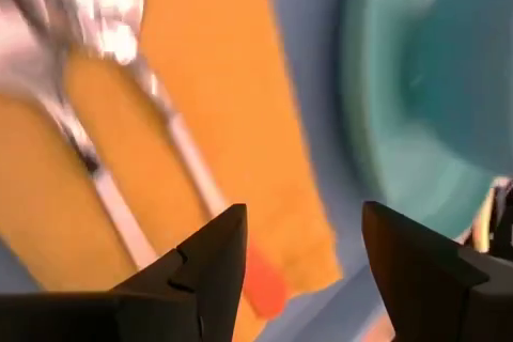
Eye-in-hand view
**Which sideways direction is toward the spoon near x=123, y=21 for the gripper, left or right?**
left

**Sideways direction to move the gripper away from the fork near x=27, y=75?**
right

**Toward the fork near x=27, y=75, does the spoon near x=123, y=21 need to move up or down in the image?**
down

